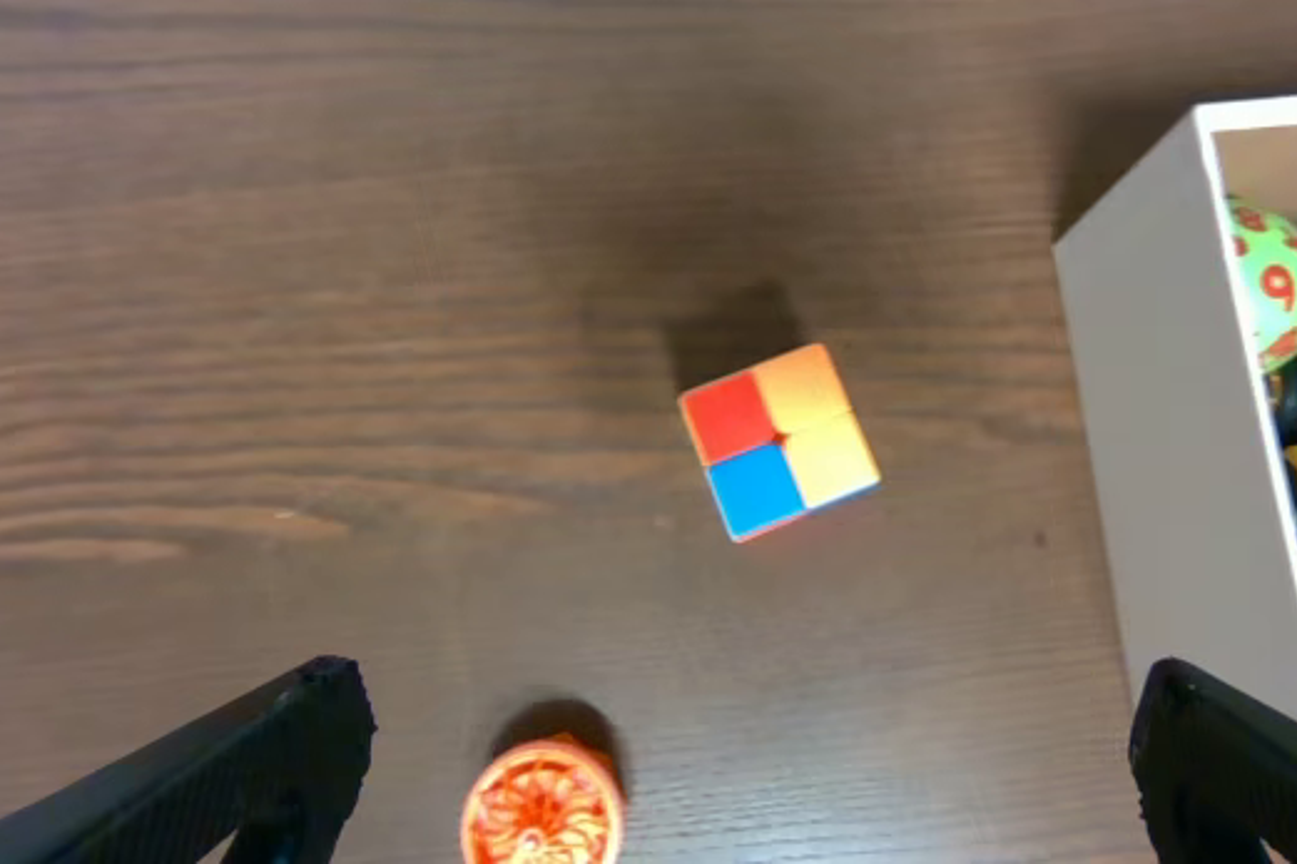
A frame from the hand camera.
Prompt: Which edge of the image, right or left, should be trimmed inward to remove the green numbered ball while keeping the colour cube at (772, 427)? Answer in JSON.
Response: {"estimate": "right"}

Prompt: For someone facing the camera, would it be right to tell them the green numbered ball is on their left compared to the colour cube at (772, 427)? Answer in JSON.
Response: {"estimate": "yes"}

